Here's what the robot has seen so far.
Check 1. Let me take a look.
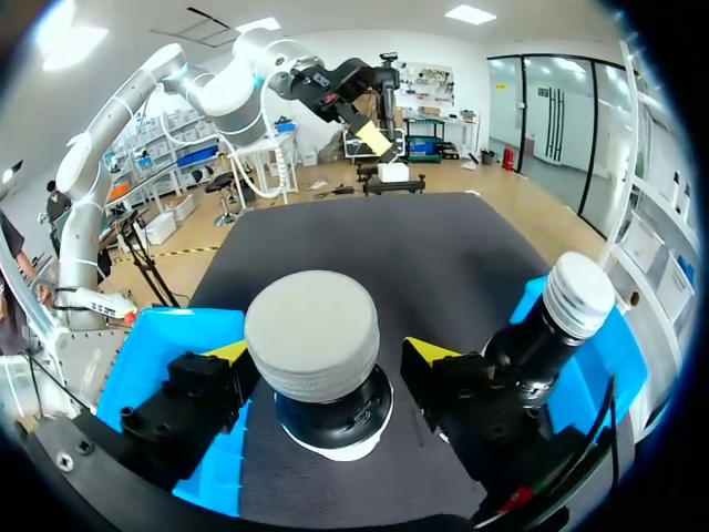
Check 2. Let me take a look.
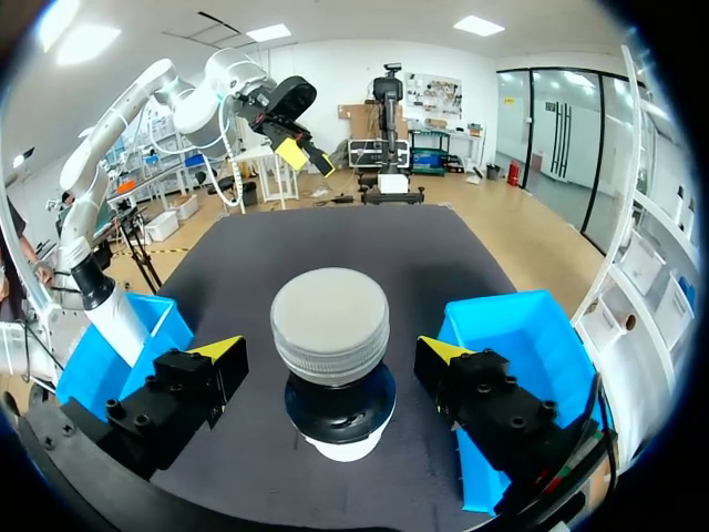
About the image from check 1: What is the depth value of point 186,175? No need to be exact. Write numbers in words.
Three hundred forty-four centimetres.

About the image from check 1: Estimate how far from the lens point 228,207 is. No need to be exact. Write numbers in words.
Two hundred fifty-six centimetres.

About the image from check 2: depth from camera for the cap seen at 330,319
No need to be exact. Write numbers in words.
Seven centimetres.

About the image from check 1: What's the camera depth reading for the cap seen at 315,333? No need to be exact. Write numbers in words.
Seven centimetres.

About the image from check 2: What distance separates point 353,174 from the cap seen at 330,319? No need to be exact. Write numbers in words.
Three hundred seventy-three centimetres.

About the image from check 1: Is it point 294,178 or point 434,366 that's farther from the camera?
Point 294,178.

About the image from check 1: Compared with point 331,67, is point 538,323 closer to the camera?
Yes.

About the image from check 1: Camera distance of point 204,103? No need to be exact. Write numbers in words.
Twenty-eight centimetres.

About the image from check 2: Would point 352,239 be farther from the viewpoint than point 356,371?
Yes.

